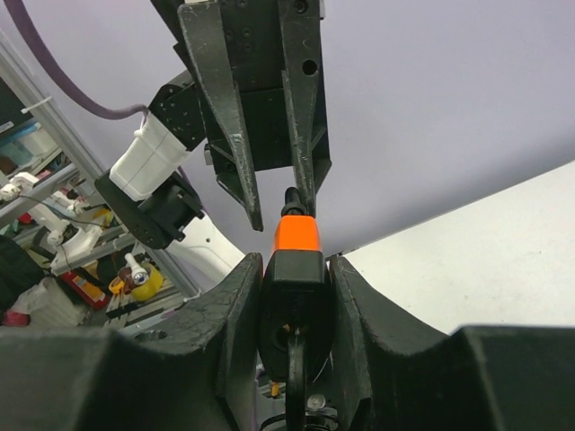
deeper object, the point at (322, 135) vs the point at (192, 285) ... the point at (192, 285)
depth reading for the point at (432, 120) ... 76 cm
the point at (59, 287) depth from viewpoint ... 253 cm
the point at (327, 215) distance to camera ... 87 cm
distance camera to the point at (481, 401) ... 3 cm
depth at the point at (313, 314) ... 11 cm
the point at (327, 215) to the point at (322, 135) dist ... 63 cm
